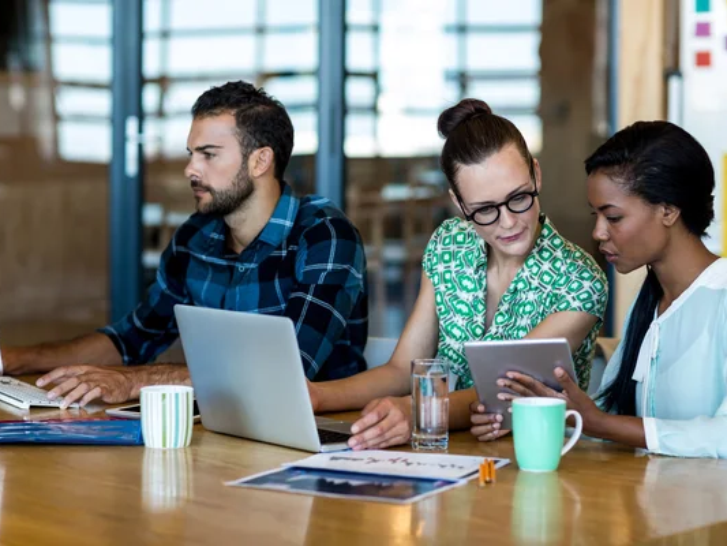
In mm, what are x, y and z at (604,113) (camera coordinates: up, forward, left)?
(647, 4860, -983)

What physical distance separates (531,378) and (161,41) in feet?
12.9

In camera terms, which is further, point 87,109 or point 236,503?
point 87,109

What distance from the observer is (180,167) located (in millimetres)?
5330

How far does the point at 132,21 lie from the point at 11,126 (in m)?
0.74

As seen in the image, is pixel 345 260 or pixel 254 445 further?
pixel 345 260

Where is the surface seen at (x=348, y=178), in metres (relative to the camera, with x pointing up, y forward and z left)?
(0.40, 5.03, 0.06)

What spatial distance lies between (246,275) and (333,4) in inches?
103

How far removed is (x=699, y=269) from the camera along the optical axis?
6.30 ft

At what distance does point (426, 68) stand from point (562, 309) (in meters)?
3.12

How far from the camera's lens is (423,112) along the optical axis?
198 inches

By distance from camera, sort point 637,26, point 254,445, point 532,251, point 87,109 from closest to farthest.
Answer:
point 254,445 < point 532,251 < point 637,26 < point 87,109

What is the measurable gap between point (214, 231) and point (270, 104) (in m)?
0.32

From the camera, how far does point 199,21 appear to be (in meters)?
5.31

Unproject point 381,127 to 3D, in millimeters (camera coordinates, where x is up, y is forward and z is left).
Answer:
(611, 5031, -75)

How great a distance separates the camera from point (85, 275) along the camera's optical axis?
17.8ft

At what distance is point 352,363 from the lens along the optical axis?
2.50m

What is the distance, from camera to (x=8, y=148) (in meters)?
5.33

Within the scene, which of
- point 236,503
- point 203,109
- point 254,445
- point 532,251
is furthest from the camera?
point 203,109

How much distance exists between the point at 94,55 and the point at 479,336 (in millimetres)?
3561

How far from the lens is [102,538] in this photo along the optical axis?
1244mm

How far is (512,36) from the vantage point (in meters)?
4.96

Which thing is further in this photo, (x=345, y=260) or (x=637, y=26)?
(x=637, y=26)
